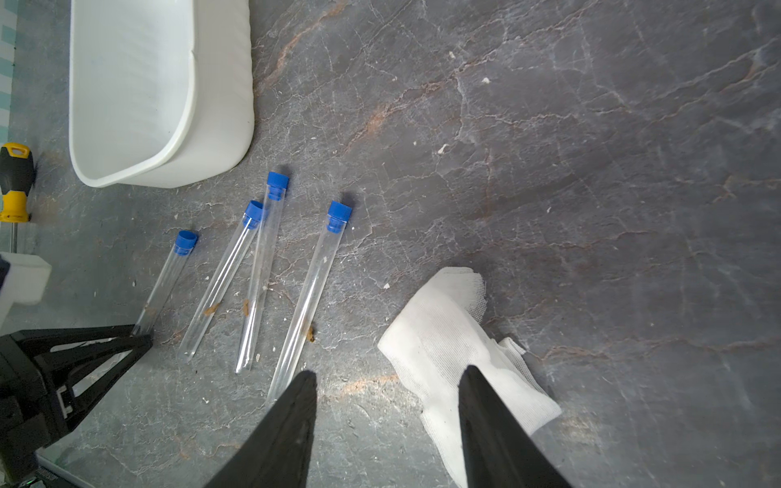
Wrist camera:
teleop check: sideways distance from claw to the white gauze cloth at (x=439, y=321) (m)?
Right 0.029m

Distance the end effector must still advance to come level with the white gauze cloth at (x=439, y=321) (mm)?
51mm

